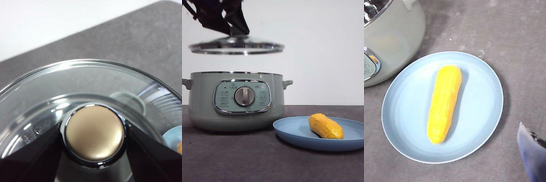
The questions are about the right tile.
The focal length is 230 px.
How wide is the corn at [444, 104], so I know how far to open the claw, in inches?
Probably around 1.4 inches.
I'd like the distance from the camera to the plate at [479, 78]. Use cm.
38.8 centimeters, roughly.
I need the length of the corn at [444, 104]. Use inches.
Best guess, 5.1 inches.
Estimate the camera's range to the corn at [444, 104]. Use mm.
Looks like 347 millimeters.
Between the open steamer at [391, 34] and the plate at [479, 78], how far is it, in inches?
6.3 inches or so.
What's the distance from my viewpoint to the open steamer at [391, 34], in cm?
I'd say 37.2 centimeters.
